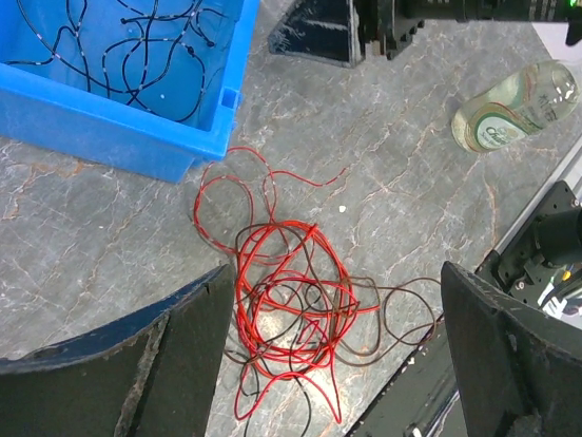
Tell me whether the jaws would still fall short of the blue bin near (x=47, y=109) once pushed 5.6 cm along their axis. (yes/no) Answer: Yes
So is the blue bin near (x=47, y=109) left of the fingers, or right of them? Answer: Left
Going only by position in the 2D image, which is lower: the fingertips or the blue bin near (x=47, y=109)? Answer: The fingertips
